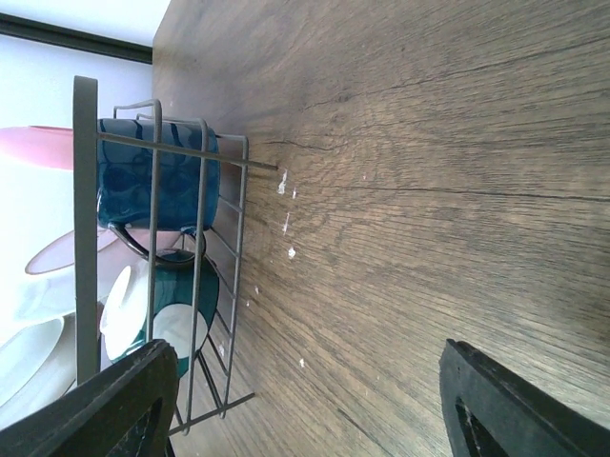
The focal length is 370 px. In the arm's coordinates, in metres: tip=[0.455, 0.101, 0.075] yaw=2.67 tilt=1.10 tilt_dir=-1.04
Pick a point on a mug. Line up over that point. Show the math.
Mug: pixel (124, 166)
Spot straight below the gripper: (460, 335)
Gap right in the picture ≈ -0.191 m
Gap up in the picture ≈ 0.086 m
Picture right, in the arm's axes = (cos(yaw), sin(yaw)) = (cos(2.67), sin(2.67)) = (-0.891, 0.454)
Picture up, in the arm's axes = (-sin(yaw), cos(yaw)) = (-0.454, -0.891)
Move = gap right * picture right + gap up * picture up = -0.191 * (-0.891, 0.454) + 0.086 * (-0.454, -0.891) = (0.131, -0.163) m
New position = tip + move = (0.455, 0.101) + (0.131, -0.163) = (0.586, -0.062) m
Length of the move = sqrt(0.131^2 + (-0.163)^2) = 0.209 m
Lined up already (within 0.02 m)? 0.209 >= 0.02, so no
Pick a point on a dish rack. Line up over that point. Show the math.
Dish rack: pixel (88, 135)
Spot straight below the gripper: (460, 335)
Gap right in the picture ≈ -0.114 m
Gap up in the picture ≈ 0.082 m
Picture right, in the arm's axes = (cos(yaw), sin(yaw)) = (cos(2.67), sin(2.67)) = (-0.891, 0.454)
Picture up, in the arm's axes = (-sin(yaw), cos(yaw)) = (-0.454, -0.891)
Move = gap right * picture right + gap up * picture up = -0.114 * (-0.891, 0.454) + 0.082 * (-0.454, -0.891) = (0.064, -0.125) m
New position = tip + move = (0.455, 0.101) + (0.064, -0.125) = (0.519, -0.024) m
Length of the move = sqrt(0.064^2 + (-0.125)^2) = 0.140 m
Lined up already (within 0.02 m)? 0.140 >= 0.02, so no
